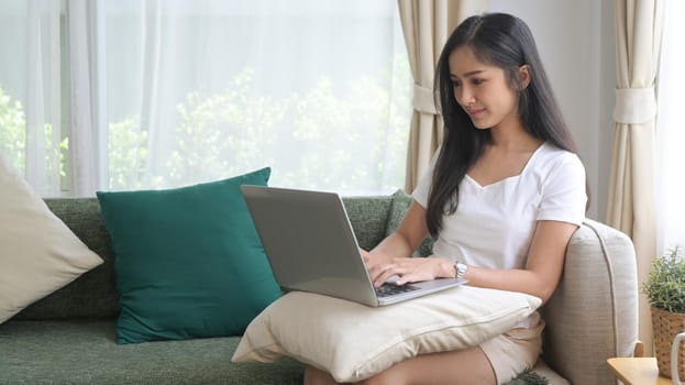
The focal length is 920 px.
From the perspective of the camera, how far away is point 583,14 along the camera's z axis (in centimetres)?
357

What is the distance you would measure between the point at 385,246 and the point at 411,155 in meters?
1.10

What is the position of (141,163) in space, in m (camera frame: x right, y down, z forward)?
(-0.76, -0.11, 3.48)

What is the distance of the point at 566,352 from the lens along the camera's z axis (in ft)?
6.78

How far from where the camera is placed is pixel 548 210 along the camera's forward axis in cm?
207

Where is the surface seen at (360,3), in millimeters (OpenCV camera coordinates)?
(66, -710, 3471)

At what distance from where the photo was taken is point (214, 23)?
345 cm

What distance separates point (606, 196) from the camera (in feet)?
11.6

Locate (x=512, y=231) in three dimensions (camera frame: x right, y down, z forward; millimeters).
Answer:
(390, 89, 2107)

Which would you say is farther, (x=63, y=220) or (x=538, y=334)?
(x=63, y=220)

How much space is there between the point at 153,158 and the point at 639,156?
1.75 metres

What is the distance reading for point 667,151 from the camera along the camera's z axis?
10.3ft

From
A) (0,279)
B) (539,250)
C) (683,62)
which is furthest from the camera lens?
(683,62)

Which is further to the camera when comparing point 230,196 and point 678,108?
point 678,108

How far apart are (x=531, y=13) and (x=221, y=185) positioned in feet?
5.21

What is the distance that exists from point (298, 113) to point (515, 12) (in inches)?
36.3

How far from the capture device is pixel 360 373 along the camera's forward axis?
5.58 ft

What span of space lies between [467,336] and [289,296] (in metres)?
0.39

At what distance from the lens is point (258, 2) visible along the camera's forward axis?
3.45 metres

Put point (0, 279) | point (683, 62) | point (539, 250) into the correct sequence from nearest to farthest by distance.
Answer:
1. point (539, 250)
2. point (0, 279)
3. point (683, 62)

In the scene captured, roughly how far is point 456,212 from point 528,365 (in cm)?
40

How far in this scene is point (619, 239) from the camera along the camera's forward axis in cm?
204

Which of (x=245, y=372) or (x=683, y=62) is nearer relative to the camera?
(x=245, y=372)
